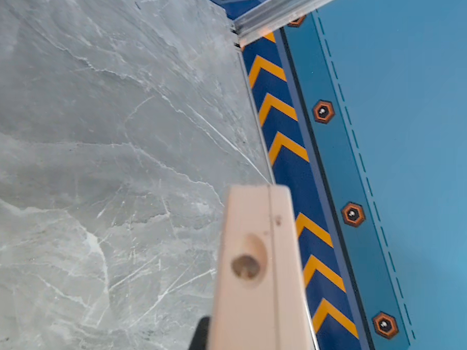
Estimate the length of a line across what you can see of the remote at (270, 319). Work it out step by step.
Physical size ≈ 1.9 cm
Endpoints: (211, 319), (309, 319)
Size in the image = 309 - 211 = 98 px
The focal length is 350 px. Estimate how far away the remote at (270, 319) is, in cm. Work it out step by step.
Depth = focal length · physical size / size in the image = 350 · 1.9 / 98 = 6.8 cm
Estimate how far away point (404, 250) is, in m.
0.64
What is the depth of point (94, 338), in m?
0.29
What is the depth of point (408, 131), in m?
0.62
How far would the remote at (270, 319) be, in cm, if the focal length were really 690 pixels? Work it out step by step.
Depth = focal length · physical size / size in the image = 690 · 1.9 / 98 = 13.4 cm
